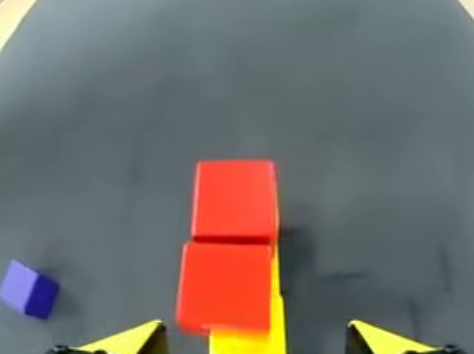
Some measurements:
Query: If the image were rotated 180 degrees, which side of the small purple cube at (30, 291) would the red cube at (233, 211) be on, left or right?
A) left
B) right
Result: A) left
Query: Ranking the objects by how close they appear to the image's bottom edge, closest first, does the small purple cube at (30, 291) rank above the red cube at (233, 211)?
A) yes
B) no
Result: A) yes
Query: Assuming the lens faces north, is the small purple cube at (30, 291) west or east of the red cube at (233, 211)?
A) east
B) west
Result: B) west
